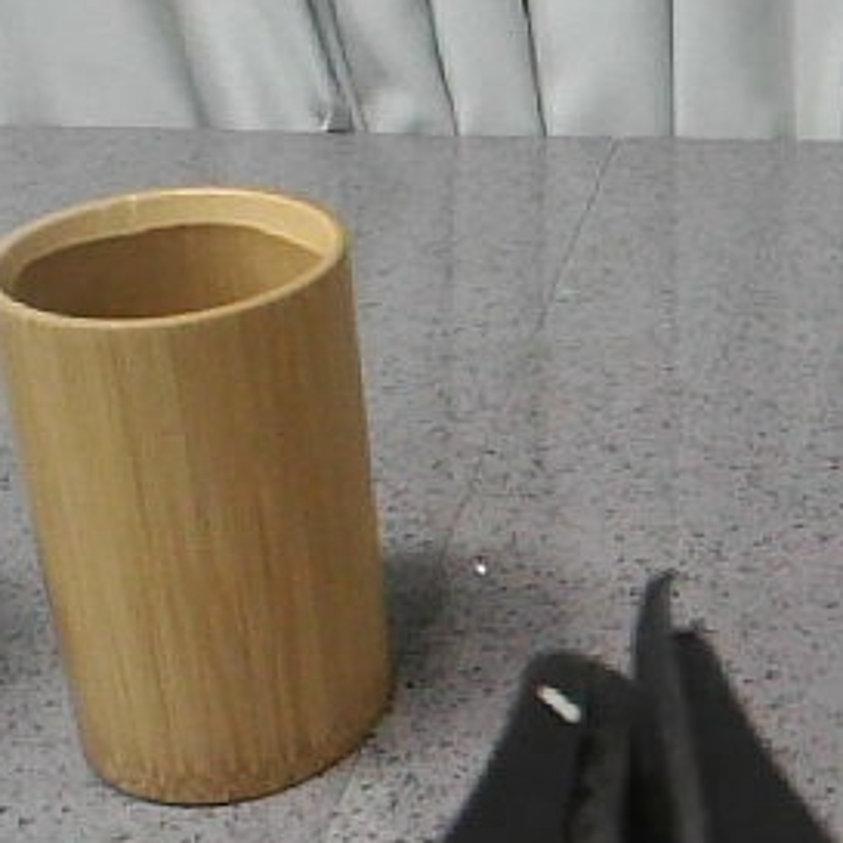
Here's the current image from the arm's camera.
### Could a parallel gripper set to 60 mm close around the cup at x=177, y=328? (Y/N)
N

### Roughly how long would you say the cup at x=177, y=328 is (mm)?
152 mm

### Depth reading at the cup at x=177, y=328 (mm)?
316 mm

